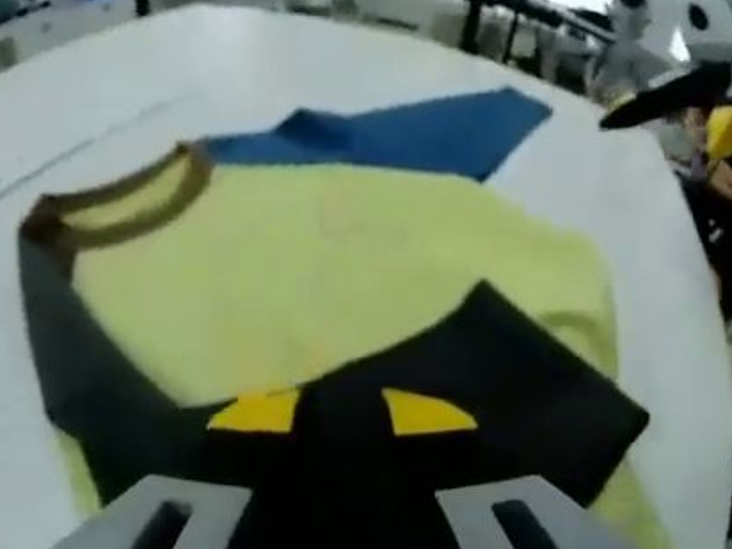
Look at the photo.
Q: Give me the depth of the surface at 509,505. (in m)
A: 0.060 m
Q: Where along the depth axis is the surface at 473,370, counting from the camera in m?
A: 0.148 m
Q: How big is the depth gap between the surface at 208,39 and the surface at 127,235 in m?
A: 0.320 m
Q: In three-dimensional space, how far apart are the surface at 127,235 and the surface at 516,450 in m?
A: 0.218 m
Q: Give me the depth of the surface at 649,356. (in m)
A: 0.181 m
